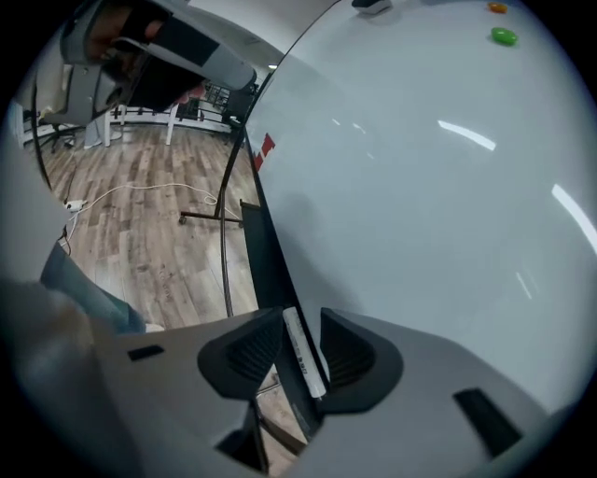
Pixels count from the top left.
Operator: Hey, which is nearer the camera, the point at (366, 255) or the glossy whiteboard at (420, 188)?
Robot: glossy whiteboard at (420, 188)
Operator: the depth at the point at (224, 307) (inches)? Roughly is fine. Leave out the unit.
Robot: 31
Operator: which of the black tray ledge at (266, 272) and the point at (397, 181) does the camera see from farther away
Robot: black tray ledge at (266, 272)
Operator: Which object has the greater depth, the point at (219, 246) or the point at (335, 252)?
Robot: point at (219, 246)
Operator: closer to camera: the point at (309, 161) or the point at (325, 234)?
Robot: point at (325, 234)
